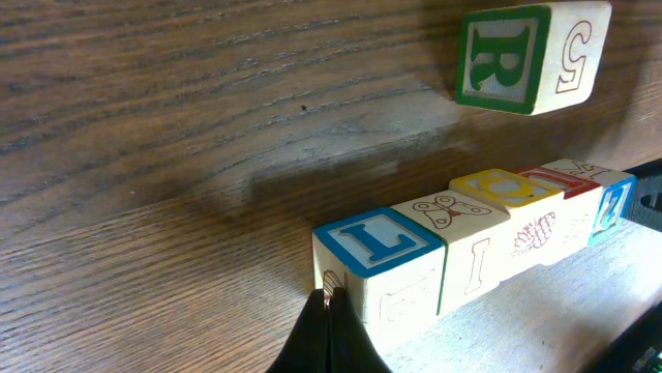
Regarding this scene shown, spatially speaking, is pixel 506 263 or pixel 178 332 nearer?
pixel 178 332

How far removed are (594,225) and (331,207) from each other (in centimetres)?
12.2

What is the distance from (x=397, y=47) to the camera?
0.103 metres

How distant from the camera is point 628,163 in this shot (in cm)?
22.0

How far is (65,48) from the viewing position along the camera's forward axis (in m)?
0.065

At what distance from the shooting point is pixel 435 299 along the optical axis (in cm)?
10.4

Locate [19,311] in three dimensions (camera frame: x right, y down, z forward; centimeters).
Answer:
(-7.1, 2.8, 7.6)

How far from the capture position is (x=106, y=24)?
0.067 m

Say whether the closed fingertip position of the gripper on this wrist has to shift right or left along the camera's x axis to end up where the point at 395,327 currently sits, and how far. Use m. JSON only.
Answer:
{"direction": "right", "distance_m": 0.020}

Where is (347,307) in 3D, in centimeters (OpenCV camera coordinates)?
(0.4, 2.9, 8.2)

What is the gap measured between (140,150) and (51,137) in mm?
16

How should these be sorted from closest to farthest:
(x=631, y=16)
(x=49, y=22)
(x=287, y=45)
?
1. (x=49, y=22)
2. (x=287, y=45)
3. (x=631, y=16)

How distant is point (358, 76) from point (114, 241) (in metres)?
0.078

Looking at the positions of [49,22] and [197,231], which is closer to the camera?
[49,22]

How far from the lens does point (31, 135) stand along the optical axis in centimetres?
6.7

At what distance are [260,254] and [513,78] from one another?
3.68 inches

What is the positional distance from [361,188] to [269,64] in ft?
0.163

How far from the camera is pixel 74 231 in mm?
76

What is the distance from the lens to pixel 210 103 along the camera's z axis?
82 millimetres

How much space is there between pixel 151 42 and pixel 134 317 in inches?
2.75

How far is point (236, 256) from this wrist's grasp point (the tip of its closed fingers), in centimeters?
3.1

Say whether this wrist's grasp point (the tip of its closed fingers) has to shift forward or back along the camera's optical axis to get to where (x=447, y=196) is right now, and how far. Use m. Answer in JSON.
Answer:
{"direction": "forward", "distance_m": 0.030}

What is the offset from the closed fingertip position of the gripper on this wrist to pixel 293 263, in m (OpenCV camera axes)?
(-0.012, -0.009, 0.015)

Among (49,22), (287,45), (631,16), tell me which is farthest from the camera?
(631,16)

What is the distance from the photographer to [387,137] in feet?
0.369

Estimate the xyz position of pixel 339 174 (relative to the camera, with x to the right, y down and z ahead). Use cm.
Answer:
(0.2, -0.4, 10.8)
